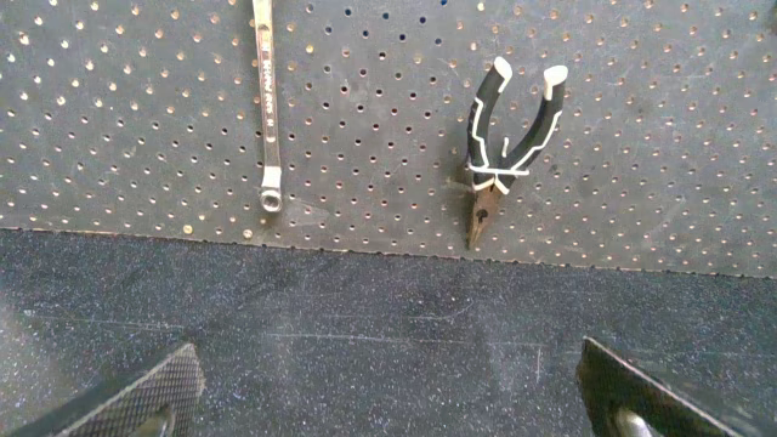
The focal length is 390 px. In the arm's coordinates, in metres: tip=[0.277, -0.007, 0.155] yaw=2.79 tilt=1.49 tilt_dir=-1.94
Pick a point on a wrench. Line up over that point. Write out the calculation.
Wrench: at (268, 109)
Spot straight below the gripper: below the image
Error right in the image ≈ -0.095 m
Error up in the image ≈ 0.220 m
Image right, in the arm's axes = (cos(yaw), sin(yaw)) = (cos(2.79), sin(2.79)) = (-0.939, 0.344)
Image up, in the arm's axes = (-sin(yaw), cos(yaw)) = (-0.344, -0.939)
Move = error right × image right + error up × image up = -0.095 × (-0.939, 0.344) + 0.220 × (-0.344, -0.939) = (0.014, -0.239) m
New position = tip + move = (0.277, -0.007) + (0.014, -0.239) = (0.291, -0.246) m
Length of the move = √(0.014² + (-0.239)²) = 0.239 m
Lined up before moving (within 0.02 m)? 0.239 ≥ 0.02, so no
